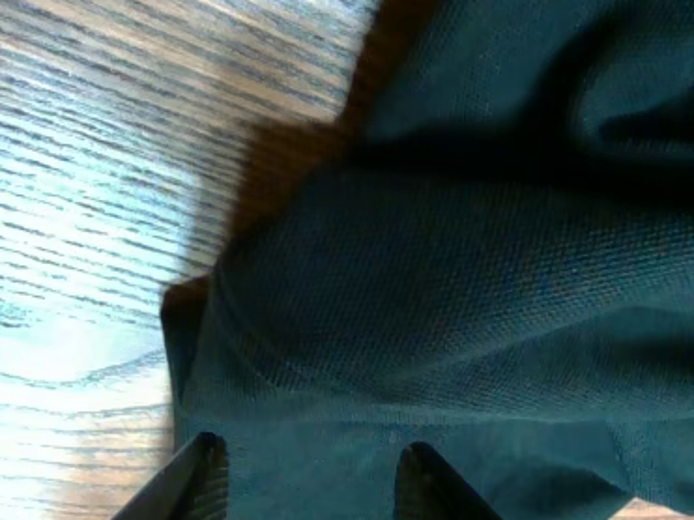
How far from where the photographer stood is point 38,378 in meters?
0.14

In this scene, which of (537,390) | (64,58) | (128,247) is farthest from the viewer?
(537,390)

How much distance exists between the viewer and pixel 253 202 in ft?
0.40

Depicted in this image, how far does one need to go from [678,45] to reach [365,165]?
6.1 centimetres

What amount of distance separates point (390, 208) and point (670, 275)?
53mm

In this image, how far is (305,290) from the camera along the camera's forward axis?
0.12 m

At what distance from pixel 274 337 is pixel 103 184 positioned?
0.143ft

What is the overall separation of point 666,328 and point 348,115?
10.3cm

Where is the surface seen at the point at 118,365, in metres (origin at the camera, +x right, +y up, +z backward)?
(-0.054, -0.025, -0.142)

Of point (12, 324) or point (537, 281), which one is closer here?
point (537, 281)

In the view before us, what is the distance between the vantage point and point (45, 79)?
10.0 centimetres

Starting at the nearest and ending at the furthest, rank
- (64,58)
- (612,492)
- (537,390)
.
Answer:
(64,58) < (537,390) < (612,492)

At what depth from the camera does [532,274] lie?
0.11m

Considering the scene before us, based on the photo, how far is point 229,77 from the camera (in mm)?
106

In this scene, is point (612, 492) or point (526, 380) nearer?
point (526, 380)

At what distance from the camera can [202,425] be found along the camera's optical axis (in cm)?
14.8

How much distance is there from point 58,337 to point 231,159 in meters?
0.06

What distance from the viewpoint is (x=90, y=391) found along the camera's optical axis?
5.71 inches

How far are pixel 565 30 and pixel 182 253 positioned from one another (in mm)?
86

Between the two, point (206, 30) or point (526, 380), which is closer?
point (206, 30)

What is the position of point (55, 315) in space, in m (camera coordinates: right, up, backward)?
(-0.064, -0.012, -0.129)

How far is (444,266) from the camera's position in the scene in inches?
4.30

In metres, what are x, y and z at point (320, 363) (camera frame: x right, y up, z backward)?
(-0.005, -0.019, -0.113)
